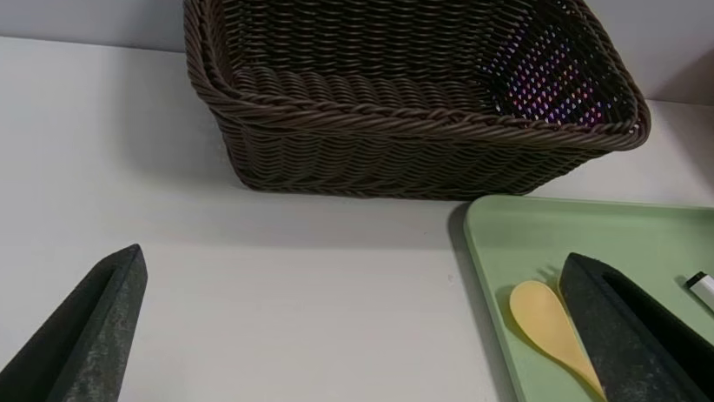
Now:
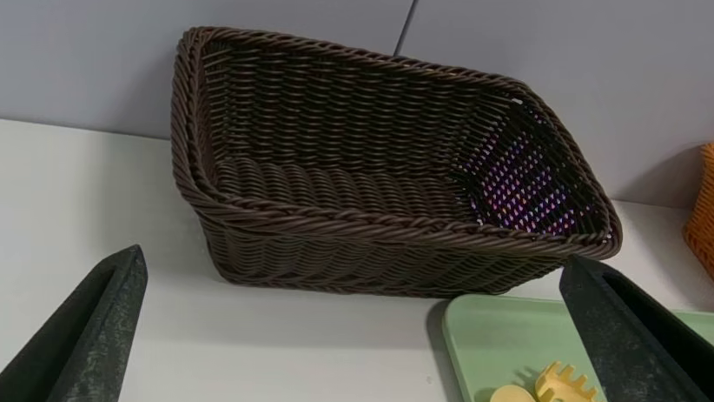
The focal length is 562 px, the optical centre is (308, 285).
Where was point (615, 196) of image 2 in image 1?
[650, 95]
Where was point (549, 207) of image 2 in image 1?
[575, 102]
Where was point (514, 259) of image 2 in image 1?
[536, 153]
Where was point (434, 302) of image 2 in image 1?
[456, 204]
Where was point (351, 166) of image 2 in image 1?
[371, 72]
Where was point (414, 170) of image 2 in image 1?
[436, 74]
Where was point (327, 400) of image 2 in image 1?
[348, 298]
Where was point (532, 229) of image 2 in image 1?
[556, 124]
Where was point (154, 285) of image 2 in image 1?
[177, 194]
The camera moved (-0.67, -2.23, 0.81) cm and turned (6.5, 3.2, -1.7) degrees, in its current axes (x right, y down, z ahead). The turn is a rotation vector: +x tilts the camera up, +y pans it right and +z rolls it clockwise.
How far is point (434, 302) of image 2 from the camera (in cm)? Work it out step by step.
Same point in image 1: (456, 204)
Lens distortion: small
Corrected for the turn = (456, 204) rotated by (-6.5, -3.2, 1.7) degrees = (423, 273)
Disparity in y = 273 - 302 = -29 px
Pixels from centre = 273 - 285 = -12 px
Depth = (focal length * move down - pixels from centre * move ahead) / disparity = (562 * (-2.23) - (-12) * 0.81) / (-29) = (-1253.26 - (-9.72)) / (-29) = -1243.54 / (-29) = 42.9 cm
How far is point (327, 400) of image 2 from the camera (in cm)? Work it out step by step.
Same point in image 1: (348, 298)
Lens distortion: small
Corrected for the turn = (348, 298) rotated by (-6.5, -3.2, 1.7) degrees = (315, 363)
Disparity in y = 363 - 400 = -37 px
Pixels from centre = 363 - 285 = 78 px
Depth = (focal length * move down - pixels from centre * move ahead) / disparity = (562 * (-2.23) - 78 * 0.81) / (-37) = (-1253.26 - 63.18) / (-37) = -1316.44 / (-37) = 35.6 cm
